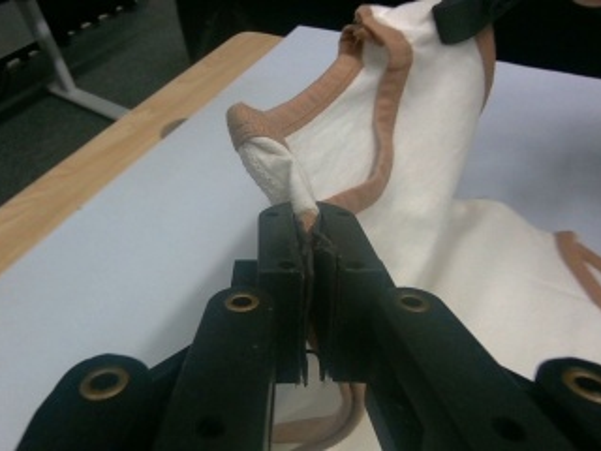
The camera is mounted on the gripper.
Q: Checking: how far is the bodysuit at (431, 121) from my camera right now, in centimeters?
A: 19
Q: Give me the depth of the point at (432, 36). Report lengths in centimeters.
A: 19
Q: From the camera, how far is the point at (47, 342), in centimeters?
A: 26
Q: Please tell me whether the point at (57, 185) or the point at (434, 126) is farther from the camera.
A: point at (57, 185)
Q: Length of the straight line joining the bodysuit at (431, 121) and the point at (47, 342), in centimeters?
A: 27
